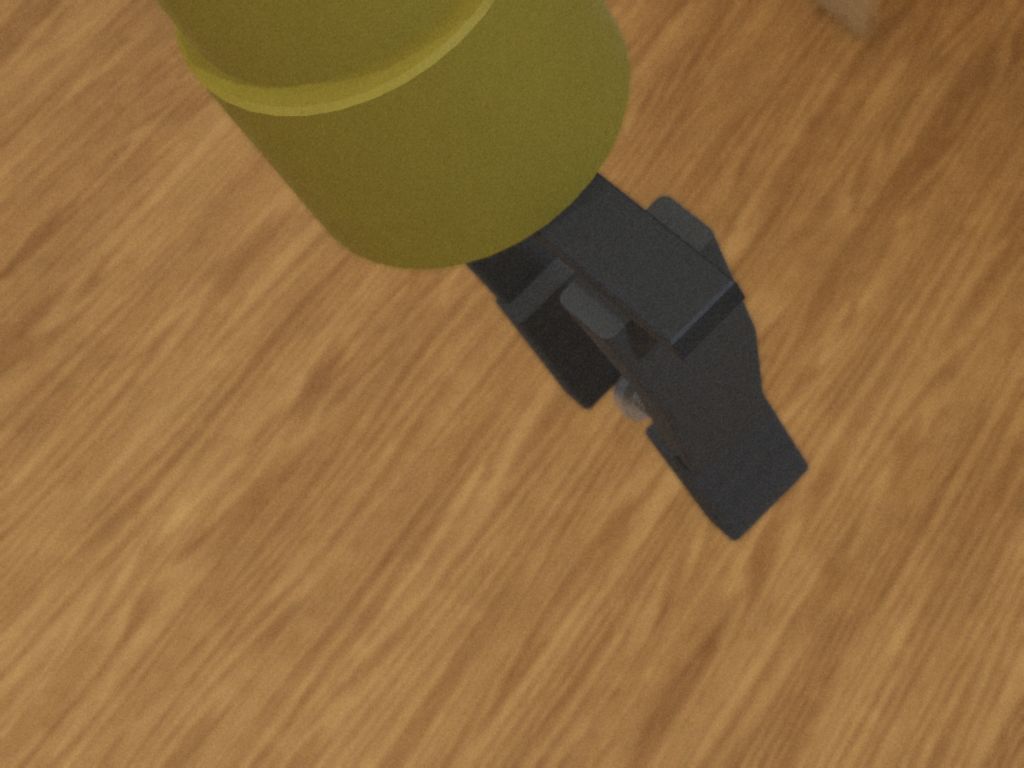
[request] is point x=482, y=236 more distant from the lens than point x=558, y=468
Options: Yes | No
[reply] No
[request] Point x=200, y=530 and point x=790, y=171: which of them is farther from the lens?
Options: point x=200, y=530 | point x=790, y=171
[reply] point x=790, y=171
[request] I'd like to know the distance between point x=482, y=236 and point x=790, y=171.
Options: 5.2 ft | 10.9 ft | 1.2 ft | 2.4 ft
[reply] 5.2 ft
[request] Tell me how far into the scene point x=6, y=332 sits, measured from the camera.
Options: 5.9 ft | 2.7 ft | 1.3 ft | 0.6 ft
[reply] 5.9 ft
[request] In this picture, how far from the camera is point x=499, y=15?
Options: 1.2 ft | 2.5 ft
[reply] 1.2 ft
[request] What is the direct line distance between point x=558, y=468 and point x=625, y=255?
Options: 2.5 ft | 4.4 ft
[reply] 4.4 ft
